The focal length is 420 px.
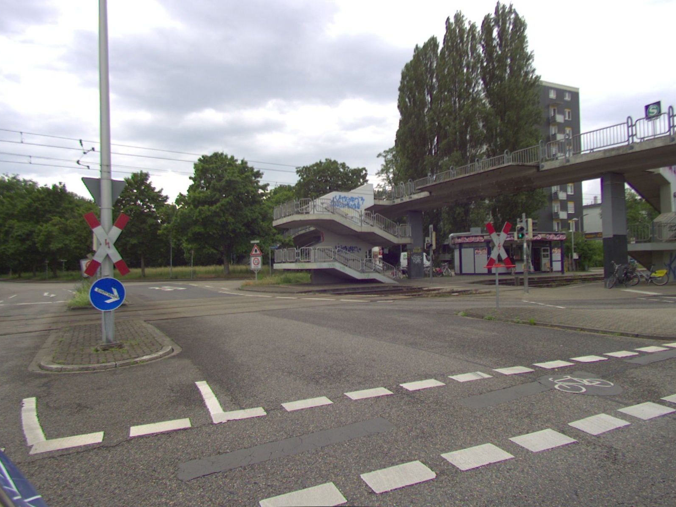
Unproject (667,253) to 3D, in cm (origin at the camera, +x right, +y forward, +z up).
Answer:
(1652, 2135, -2)

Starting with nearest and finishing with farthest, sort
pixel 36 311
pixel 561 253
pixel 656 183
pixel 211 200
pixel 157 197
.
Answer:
pixel 36 311
pixel 656 183
pixel 561 253
pixel 211 200
pixel 157 197

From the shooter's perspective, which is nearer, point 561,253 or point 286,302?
point 286,302

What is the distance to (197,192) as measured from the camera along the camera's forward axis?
43.4 m

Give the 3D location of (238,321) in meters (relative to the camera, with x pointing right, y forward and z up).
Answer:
(-2.68, 11.26, -1.77)

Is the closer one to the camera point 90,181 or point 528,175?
point 90,181

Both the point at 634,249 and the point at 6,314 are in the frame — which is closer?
the point at 6,314

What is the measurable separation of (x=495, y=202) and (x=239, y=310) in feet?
158

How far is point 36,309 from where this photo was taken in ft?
55.3

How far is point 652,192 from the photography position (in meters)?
23.2

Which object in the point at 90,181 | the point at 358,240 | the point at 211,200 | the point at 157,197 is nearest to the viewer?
the point at 90,181

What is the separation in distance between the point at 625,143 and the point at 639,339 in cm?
1339

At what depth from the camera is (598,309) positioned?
1140cm

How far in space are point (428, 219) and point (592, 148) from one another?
4608cm

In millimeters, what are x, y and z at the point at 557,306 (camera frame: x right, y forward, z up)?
(6451, 12474, -1499)

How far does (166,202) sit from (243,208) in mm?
10749

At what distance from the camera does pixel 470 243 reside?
112ft

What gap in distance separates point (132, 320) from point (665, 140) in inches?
789

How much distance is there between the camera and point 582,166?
19772 mm

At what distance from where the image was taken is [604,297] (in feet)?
51.6

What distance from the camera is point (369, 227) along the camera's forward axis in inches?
1173

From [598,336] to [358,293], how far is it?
15580 mm

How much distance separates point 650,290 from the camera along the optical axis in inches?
666
